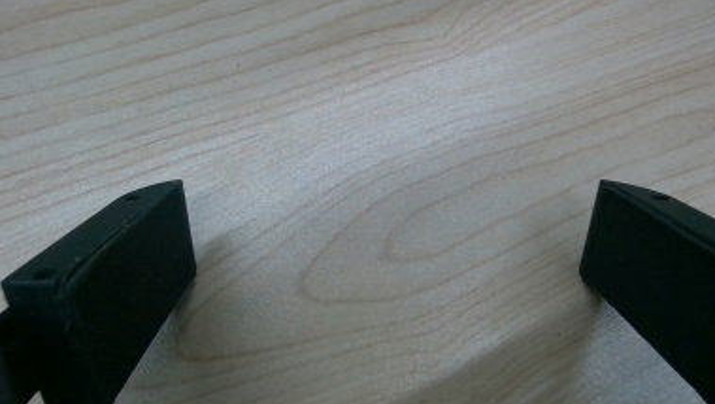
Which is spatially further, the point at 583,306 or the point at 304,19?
the point at 304,19

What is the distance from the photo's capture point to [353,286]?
7.3cm

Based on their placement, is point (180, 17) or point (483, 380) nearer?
point (483, 380)

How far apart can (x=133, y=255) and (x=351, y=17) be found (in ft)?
0.244

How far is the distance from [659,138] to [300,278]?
3.15 inches

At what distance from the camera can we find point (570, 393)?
0.218 ft

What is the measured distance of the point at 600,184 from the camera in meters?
0.065

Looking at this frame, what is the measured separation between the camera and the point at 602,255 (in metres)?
0.066

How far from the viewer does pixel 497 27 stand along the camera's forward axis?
9.8 cm

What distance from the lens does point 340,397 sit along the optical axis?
0.066 meters

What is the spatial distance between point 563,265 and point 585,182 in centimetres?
1.9

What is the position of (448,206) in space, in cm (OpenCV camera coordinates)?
(1.7, 0.1, 7.9)

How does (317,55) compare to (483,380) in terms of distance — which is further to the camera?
(317,55)

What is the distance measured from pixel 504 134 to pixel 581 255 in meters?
0.028

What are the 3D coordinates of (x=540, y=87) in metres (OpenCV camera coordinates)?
(0.041, -0.026, 0.091)

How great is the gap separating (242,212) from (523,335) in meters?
0.055

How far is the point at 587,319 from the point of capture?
7.1 centimetres

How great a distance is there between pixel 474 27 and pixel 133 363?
0.097 meters

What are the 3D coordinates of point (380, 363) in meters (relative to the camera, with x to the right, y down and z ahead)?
(0.004, 0.027, 0.068)

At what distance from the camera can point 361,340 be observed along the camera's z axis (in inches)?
2.72

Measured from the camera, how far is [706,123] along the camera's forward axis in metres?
0.088
